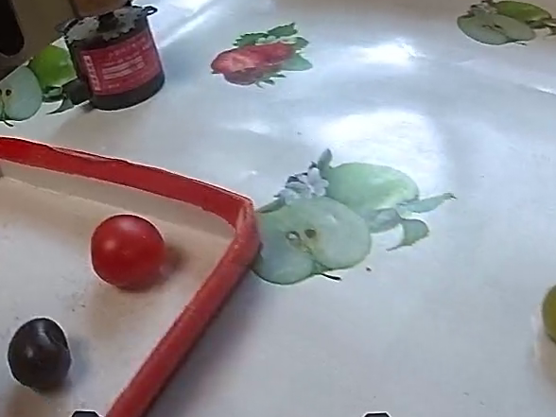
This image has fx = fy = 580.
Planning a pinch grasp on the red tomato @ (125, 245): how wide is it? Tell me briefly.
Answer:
It's about 3.2 centimeters across.
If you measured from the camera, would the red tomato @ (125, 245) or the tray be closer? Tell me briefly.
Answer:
The nearer one is the red tomato.
